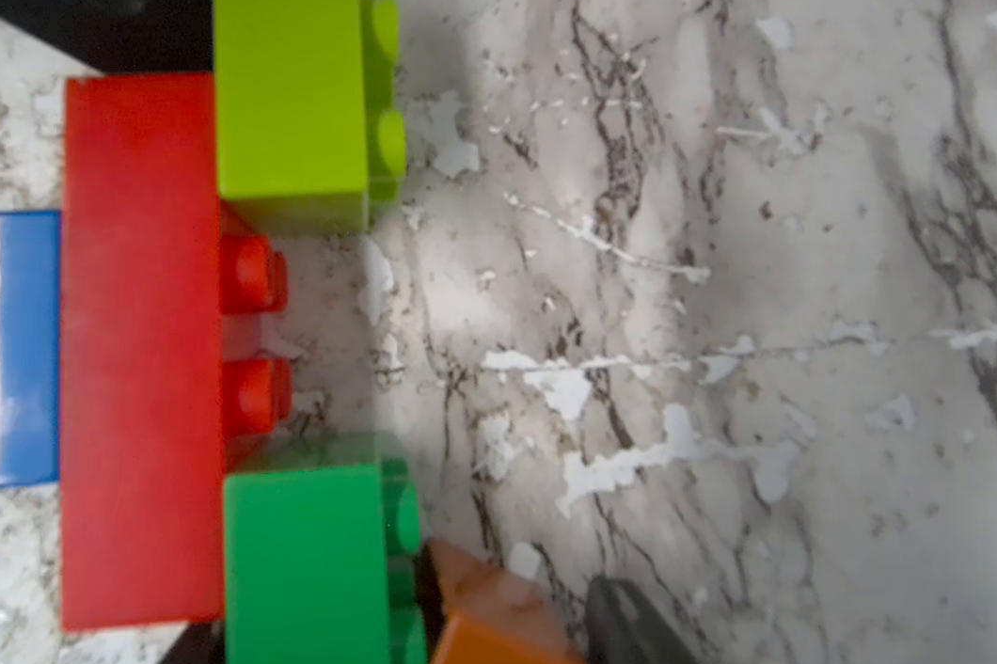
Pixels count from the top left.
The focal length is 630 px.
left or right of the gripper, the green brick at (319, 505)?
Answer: Pretty sure it's left.
